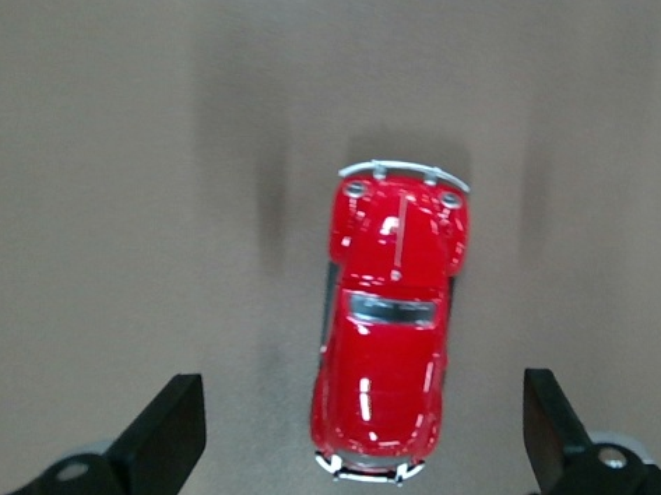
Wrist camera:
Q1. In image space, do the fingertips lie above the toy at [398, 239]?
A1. no

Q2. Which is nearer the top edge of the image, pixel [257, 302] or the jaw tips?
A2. pixel [257, 302]

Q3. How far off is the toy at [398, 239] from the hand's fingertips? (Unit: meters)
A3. 0.045

